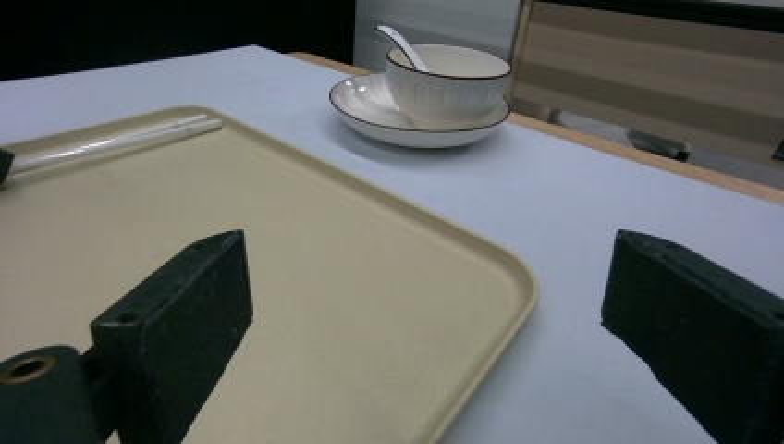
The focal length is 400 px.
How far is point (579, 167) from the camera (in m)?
0.36
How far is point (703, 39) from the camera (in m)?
1.02
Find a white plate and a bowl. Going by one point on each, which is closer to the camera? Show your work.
White plate: at (361, 97), depth ≈ 44.4 cm
Bowl: at (448, 97), depth ≈ 33.6 cm
Comparison: 33.6 < 44.4
Answer: bowl
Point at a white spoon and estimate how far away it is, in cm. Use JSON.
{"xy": [381, 30], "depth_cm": 39.6}
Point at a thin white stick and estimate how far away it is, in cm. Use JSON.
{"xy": [178, 130], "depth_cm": 35.6}
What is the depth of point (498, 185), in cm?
32.5
